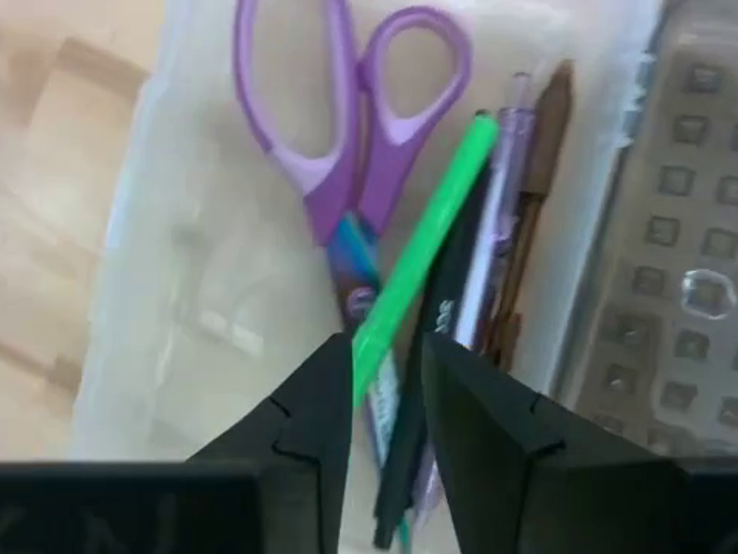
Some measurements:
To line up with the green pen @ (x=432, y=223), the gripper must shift right.
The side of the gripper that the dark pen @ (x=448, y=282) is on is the right.
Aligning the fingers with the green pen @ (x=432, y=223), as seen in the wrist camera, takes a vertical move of 15 mm up.
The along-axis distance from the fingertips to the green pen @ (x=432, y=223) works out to 60 mm.
